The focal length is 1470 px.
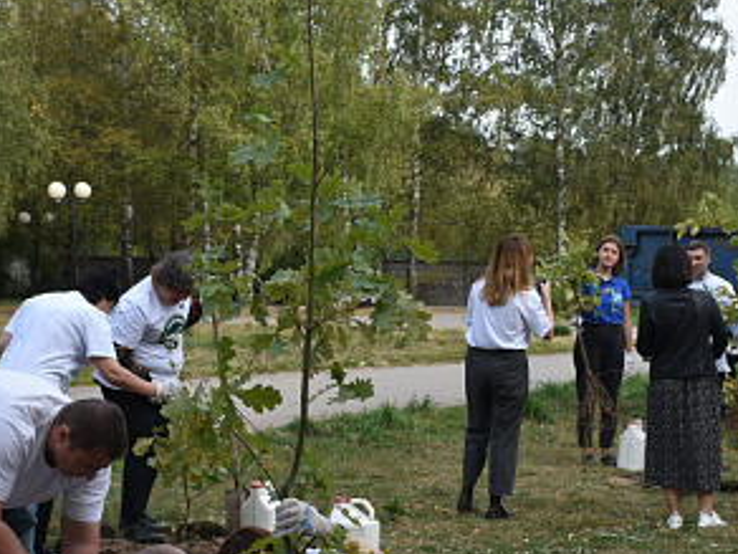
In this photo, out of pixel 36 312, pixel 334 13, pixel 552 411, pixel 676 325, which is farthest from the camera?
pixel 334 13

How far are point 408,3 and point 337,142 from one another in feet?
32.9

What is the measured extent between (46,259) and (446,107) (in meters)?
16.9

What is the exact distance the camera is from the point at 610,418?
12400 millimetres

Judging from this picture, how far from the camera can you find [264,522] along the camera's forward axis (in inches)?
304

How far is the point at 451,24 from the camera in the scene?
41.8 meters

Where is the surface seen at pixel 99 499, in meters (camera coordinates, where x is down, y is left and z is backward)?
(0.73, 0.88, -4.81)

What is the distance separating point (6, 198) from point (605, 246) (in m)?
26.6

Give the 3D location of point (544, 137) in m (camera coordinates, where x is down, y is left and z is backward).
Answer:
(-4.11, -5.20, -43.70)

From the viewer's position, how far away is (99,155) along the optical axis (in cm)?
4281

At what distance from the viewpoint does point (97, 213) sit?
50.5 m

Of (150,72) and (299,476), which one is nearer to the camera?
(299,476)

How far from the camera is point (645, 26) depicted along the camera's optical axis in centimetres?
4280

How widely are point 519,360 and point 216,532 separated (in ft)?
7.49

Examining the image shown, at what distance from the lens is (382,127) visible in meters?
35.1

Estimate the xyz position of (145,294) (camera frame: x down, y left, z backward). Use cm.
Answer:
(10, 122, -808)

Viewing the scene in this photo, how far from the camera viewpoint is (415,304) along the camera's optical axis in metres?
3.79

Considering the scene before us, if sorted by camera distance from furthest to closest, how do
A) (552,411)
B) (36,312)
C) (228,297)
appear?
(552,411), (36,312), (228,297)

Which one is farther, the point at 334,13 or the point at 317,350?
the point at 334,13

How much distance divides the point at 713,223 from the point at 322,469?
38.1 ft

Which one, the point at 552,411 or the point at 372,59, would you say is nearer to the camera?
the point at 552,411

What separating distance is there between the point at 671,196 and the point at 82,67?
17.7 meters

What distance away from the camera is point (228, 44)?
3547cm
